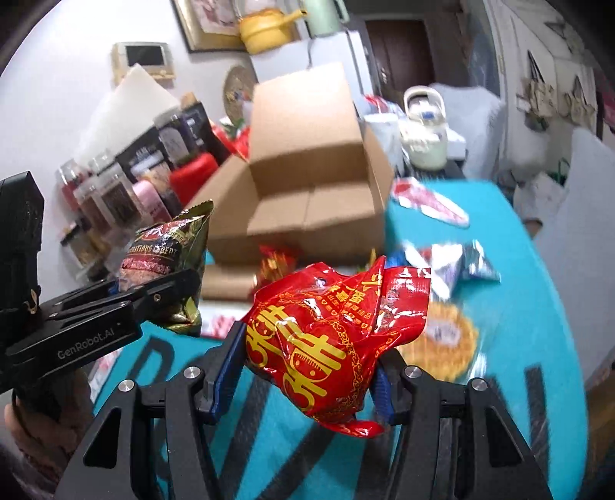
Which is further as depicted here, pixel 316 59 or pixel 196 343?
pixel 316 59

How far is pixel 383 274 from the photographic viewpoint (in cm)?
10.5

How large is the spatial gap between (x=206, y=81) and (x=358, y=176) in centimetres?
73.6

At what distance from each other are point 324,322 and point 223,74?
1.096 m

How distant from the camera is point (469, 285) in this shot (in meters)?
0.229

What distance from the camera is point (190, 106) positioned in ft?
1.258

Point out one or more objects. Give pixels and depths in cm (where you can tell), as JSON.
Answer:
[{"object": "teal table", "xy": [518, 307]}, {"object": "waffle pack", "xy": [446, 334], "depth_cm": 17.4}, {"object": "box", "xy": [311, 192], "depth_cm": 45.6}, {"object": "cereal packet", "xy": [168, 253], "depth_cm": 14.3}, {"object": "small red packet", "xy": [277, 265], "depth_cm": 25.3}]

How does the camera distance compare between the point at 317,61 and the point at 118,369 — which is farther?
the point at 317,61

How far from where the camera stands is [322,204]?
413 millimetres

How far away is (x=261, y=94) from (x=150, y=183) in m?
0.323

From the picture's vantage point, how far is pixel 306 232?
254 mm

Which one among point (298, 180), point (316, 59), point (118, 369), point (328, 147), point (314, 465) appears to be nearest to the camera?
point (314, 465)

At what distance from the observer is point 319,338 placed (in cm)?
8.4

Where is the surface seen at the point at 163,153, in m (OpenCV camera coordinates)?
(-0.298, -0.235, 0.407)

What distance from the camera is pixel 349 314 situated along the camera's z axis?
9.5 cm

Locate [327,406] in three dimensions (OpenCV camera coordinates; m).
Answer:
(0.010, 0.055, 0.079)

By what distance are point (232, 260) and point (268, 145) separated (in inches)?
10.40

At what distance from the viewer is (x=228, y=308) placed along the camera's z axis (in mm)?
290
